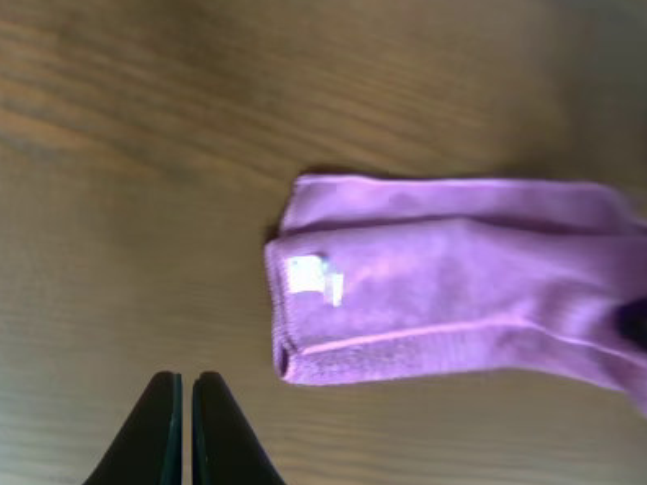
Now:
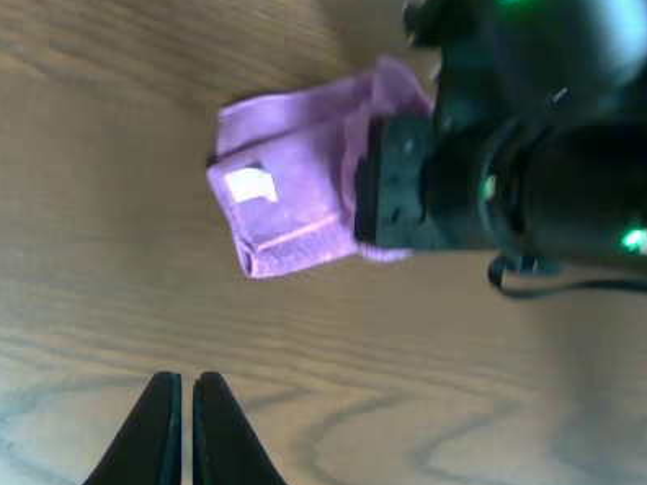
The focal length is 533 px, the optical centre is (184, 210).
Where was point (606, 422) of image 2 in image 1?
out of view
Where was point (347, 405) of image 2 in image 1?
out of view
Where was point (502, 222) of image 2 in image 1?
moved
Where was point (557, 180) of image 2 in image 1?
moved
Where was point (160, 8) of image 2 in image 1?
[146, 53]
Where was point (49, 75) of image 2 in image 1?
[5, 146]
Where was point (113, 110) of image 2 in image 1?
[86, 186]
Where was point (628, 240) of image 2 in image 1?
moved
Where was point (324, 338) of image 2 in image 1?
[341, 453]
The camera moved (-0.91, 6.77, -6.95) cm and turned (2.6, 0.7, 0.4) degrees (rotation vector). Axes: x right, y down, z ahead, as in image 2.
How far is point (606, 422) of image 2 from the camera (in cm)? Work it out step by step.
In image 1: out of view, so can't triangulate
Depth: about 45.8 cm
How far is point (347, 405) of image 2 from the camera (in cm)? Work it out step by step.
In image 1: out of view, so can't triangulate
Depth: about 38.0 cm
